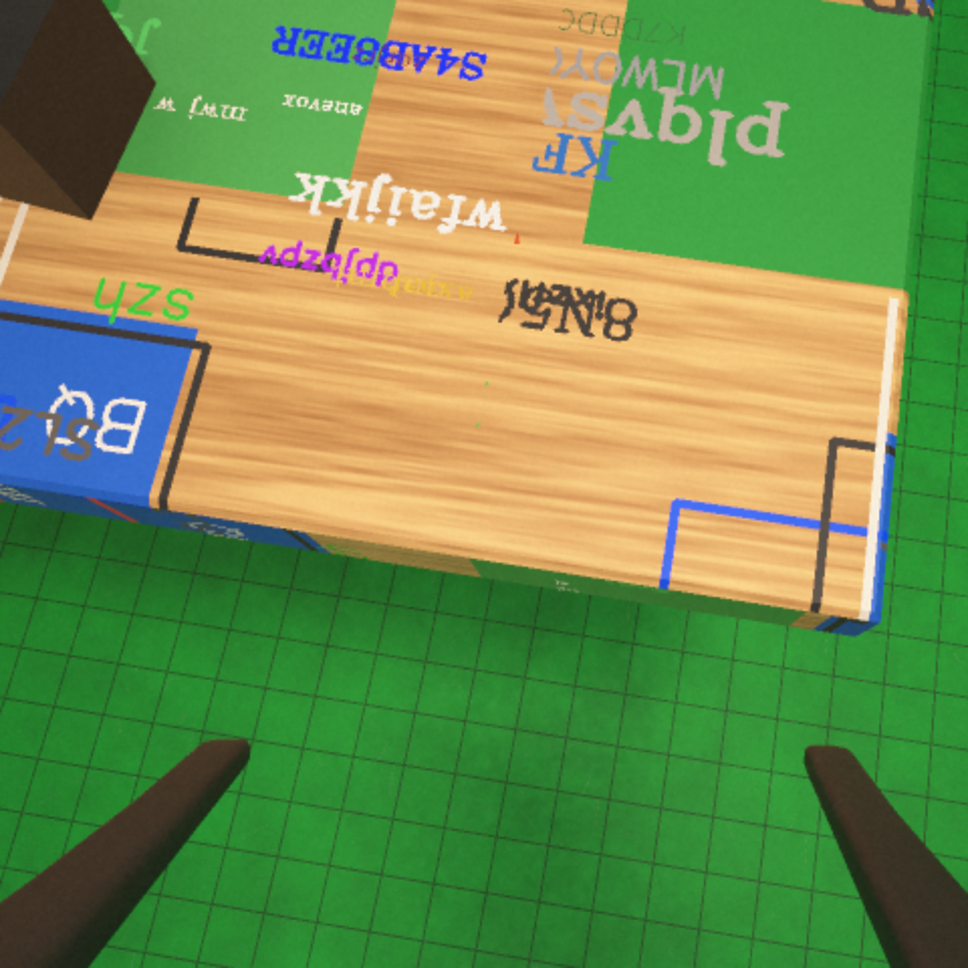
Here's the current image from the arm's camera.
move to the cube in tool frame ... left by 123 mm; up by 108 mm; forward by 125 mm
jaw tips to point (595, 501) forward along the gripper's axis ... 116 mm
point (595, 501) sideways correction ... right by 8 mm
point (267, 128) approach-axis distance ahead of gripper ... 161 mm
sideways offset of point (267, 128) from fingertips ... left by 82 mm
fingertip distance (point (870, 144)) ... 207 mm
